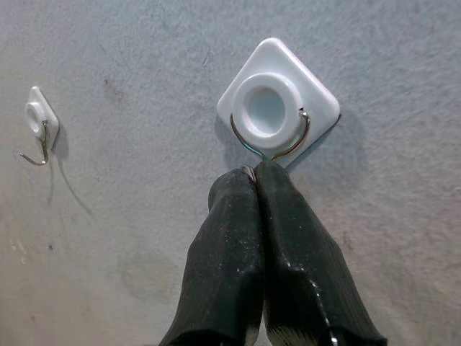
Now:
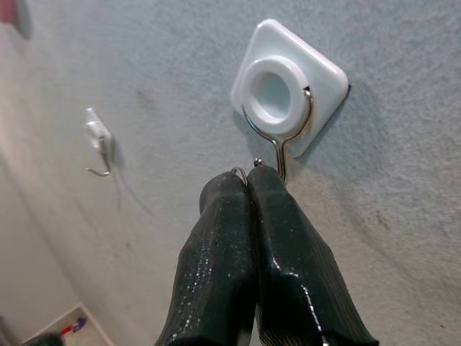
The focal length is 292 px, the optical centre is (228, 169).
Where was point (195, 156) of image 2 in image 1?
[161, 158]
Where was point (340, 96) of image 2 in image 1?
[330, 122]
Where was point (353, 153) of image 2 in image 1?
[331, 176]
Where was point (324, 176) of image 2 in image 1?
hidden
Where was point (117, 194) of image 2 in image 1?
[50, 187]
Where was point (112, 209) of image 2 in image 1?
[38, 204]
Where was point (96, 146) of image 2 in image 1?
[36, 131]
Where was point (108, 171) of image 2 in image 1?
[44, 160]
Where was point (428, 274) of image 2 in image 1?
[379, 292]
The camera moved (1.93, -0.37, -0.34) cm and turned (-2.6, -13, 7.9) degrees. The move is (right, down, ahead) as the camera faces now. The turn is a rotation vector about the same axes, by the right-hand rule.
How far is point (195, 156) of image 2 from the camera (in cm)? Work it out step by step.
Match in image 1: (161, 158)
Lens distortion: small
Without the rotation = (161, 158) rotated by (2.6, 13, -7.9) degrees = (226, 150)
Parallax in x = 226 − 195 = 31 px
Pixels from centre = 226 − 228 = -2 px
Depth = (focal length × move right − pixels from centre × move ahead) / parallax = (292 × 1.93 − (-2) × (-0.34)) / 31 = (563.56 − 0.68) / 31 = 562.88 / 31 = 18.2 cm
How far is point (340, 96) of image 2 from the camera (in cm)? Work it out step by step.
Match in image 1: (330, 122)
Lens distortion: small
Without the rotation = (330, 122) rotated by (2.6, 13, -7.9) degrees = (404, 82)
Parallax in x = 404 − 340 = 64 px
Pixels from centre = 404 − 228 = 176 px
Depth = (focal length × move right − pixels from centre × move ahead) / parallax = (292 × 1.93 − 176 × (-0.34)) / 64 = (563.56 − (-59.84)) / 64 = 623.4 / 64 = 9.7 cm
